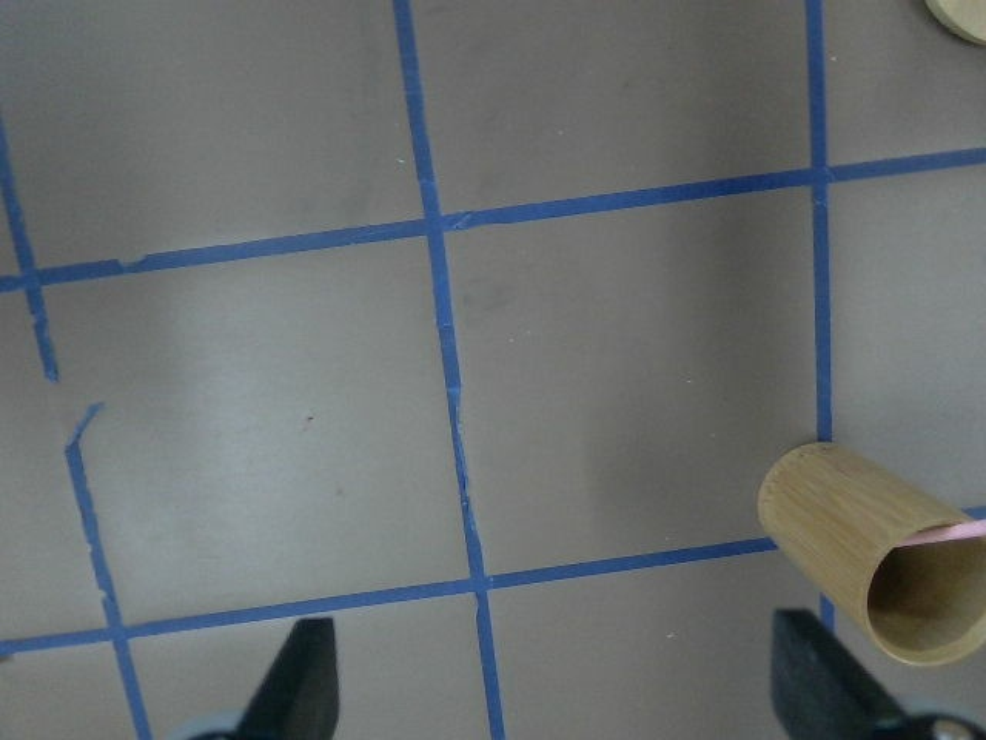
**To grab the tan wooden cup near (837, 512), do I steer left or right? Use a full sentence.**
To line up with the tan wooden cup near (837, 512), the gripper must shift right.

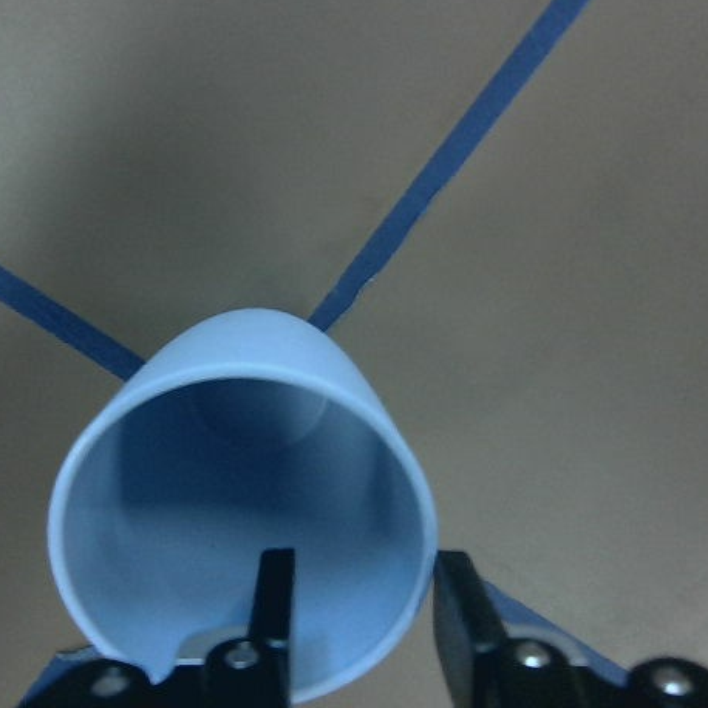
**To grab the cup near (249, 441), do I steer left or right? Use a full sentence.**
To line up with the cup near (249, 441), the gripper must shift left.

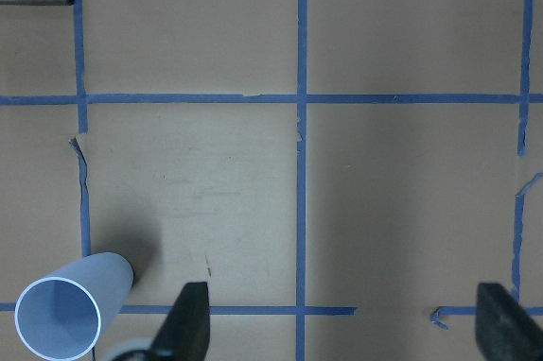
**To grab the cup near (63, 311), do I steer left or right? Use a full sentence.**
To line up with the cup near (63, 311), the gripper must shift left.

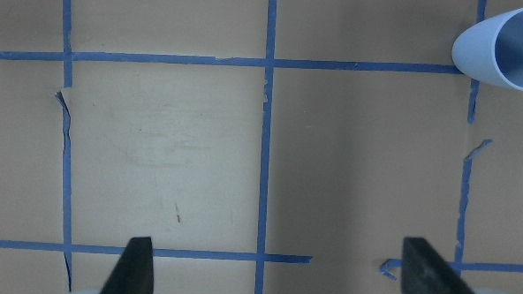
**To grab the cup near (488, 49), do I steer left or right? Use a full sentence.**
To line up with the cup near (488, 49), the gripper must shift right.

